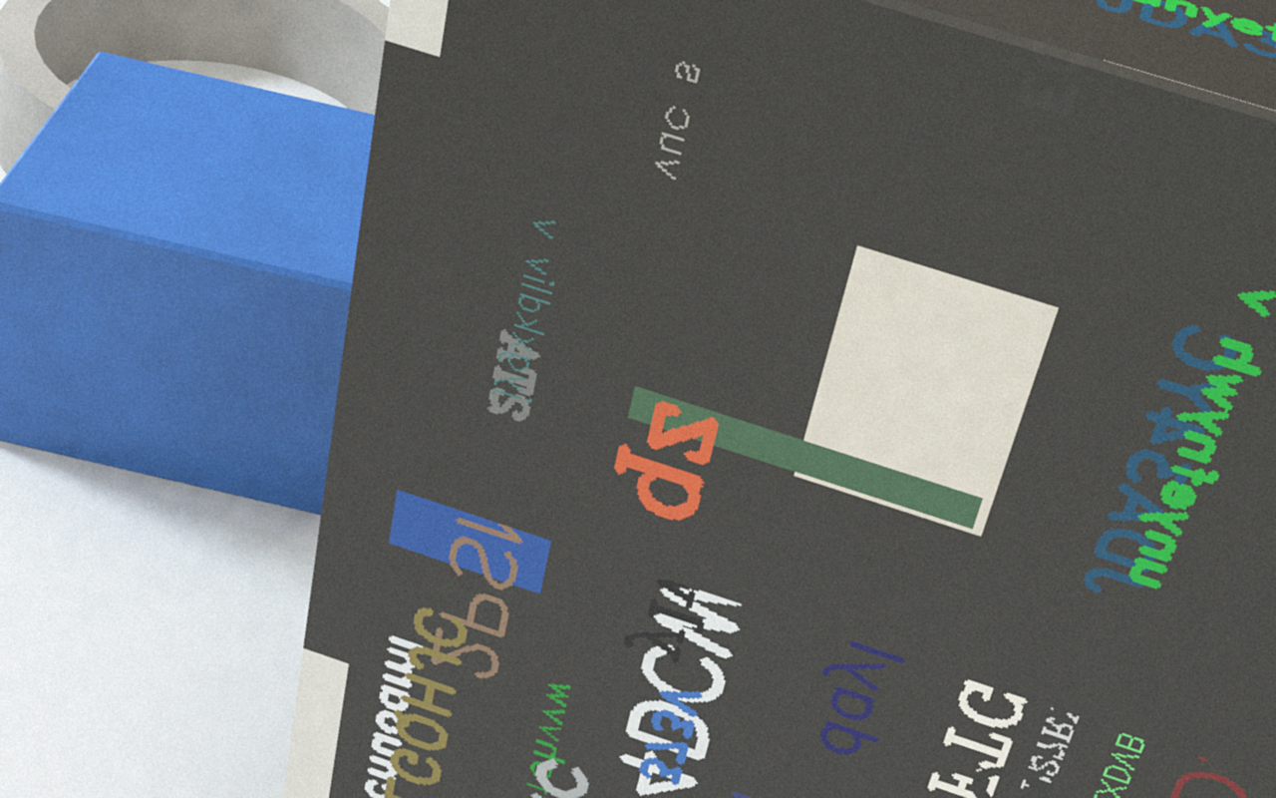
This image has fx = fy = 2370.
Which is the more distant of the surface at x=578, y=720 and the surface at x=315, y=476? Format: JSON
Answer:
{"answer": "surface at x=315, y=476"}
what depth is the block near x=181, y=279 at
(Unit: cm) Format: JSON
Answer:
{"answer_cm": 39.3}
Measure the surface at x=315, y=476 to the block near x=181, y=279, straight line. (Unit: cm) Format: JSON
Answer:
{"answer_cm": 4.3}
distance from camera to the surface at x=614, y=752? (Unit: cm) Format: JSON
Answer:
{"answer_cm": 29.4}
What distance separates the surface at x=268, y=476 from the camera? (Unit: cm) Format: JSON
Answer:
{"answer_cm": 41.3}
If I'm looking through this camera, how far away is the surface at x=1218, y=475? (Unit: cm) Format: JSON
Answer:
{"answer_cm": 25.0}
